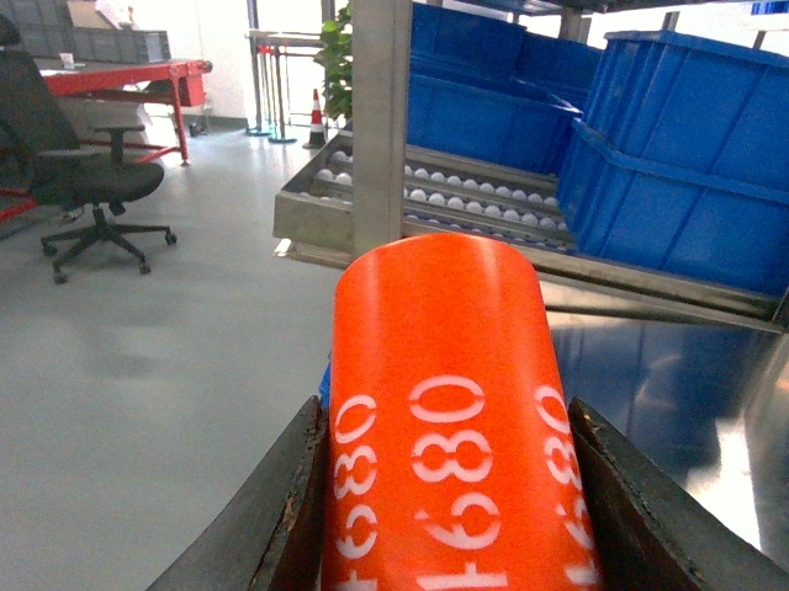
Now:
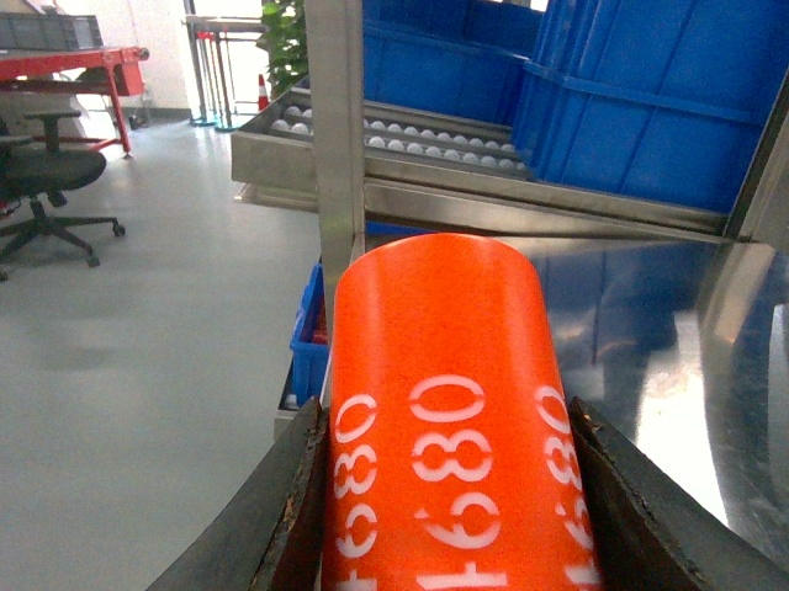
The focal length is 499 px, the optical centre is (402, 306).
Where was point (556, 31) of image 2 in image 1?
[607, 96]
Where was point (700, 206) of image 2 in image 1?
[749, 289]
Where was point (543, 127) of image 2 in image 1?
[586, 194]
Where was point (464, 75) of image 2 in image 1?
[512, 124]
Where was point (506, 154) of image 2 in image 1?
[549, 208]
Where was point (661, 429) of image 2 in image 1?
hidden
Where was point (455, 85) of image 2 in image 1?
[502, 134]
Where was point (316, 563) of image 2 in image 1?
on the gripper
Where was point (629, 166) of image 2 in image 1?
[674, 242]
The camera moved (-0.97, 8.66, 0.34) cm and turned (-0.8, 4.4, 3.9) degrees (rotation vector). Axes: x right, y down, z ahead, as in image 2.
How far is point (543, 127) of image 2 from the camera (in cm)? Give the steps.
Same point in image 1: (586, 194)
Lens distortion: small
With the camera's turn undone = (586, 194) rotated by (0.8, -4.4, -3.9) degrees = (536, 179)
Disparity in y = 179 − 127 = 52 px
Pixels from centre = 179 − 306 = -127 px
Depth = (focal length × move down − pixels from centre × move ahead) / disparity = (499 × 8.66 − (-127) × 0.34) / 52 = (4321.34 − (-43.18)) / 52 = 4364.52 / 52 = 83.9 cm
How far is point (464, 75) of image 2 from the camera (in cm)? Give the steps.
Same point in image 1: (512, 124)
Lens distortion: small
With the camera's turn undone = (512, 124) rotated by (0.8, -4.4, -3.9) degrees = (460, 113)
Disparity in y = 113 − 75 = 38 px
Pixels from centre = 113 − 306 = -193 px
Depth = (focal length × move down − pixels from centre × move ahead) / disparity = (499 × 8.66 − (-193) × 0.34) / 38 = (4321.34 − (-65.62)) / 38 = 4386.96 / 38 = 115.4 cm
